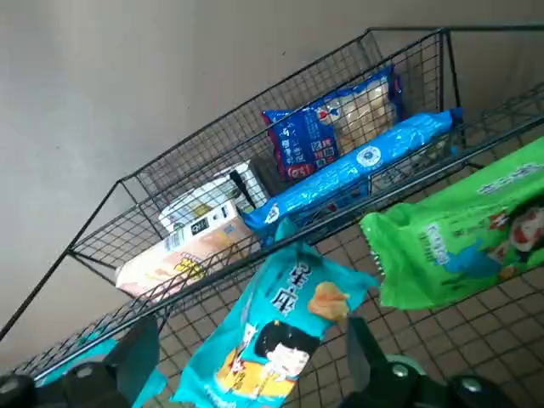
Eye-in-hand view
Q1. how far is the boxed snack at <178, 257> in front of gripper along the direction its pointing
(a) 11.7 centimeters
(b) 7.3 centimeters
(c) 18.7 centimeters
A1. c

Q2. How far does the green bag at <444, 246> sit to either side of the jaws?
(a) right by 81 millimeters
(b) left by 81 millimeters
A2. a

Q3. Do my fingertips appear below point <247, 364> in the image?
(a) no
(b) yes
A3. a

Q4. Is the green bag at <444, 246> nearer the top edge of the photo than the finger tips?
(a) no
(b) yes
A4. b

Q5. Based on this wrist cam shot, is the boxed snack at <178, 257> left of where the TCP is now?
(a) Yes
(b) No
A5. a

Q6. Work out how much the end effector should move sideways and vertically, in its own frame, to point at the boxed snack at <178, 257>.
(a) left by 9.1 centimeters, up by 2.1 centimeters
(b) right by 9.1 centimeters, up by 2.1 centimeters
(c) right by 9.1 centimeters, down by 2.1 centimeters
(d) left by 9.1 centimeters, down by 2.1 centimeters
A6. d

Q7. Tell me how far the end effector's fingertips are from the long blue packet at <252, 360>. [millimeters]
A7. 18 millimeters

